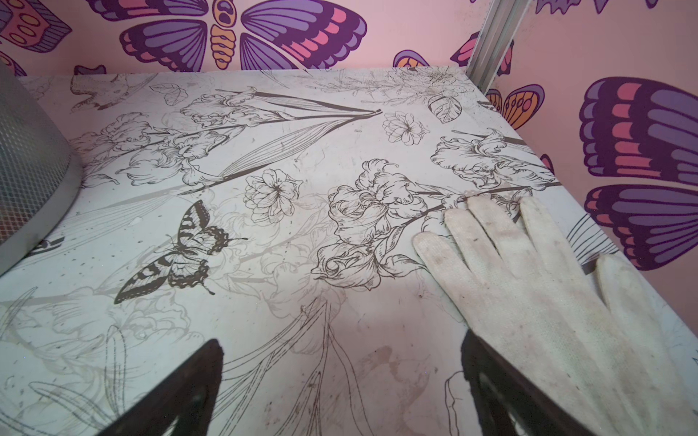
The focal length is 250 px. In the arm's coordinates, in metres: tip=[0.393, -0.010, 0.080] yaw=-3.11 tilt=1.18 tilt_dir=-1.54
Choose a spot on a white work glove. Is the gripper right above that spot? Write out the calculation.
White work glove: at (585, 347)
Spot straight below the gripper: (341, 385)
Gap right in the image ~ 0.157 m
Gap up in the image ~ 0.021 m
Image right, in the arm's axes = (cos(yaw), sin(yaw)) = (cos(-3.11), sin(-3.11)) = (-1.000, -0.032)
Image up, in the arm's axes = (-sin(yaw), cos(yaw)) = (0.032, -1.000)
Move = gap right * image right + gap up * image up = 0.157 * (-1.000, -0.032) + 0.021 * (0.032, -1.000) = (-0.156, -0.026) m
Goal = tip + move = (0.393, -0.010) + (-0.156, -0.026) = (0.237, -0.036) m
Distance to move = sqrt((-0.156)**2 + (-0.026)**2) = 0.158 m
Lined up (within 0.02 m)? 0.158 >= 0.02, so no
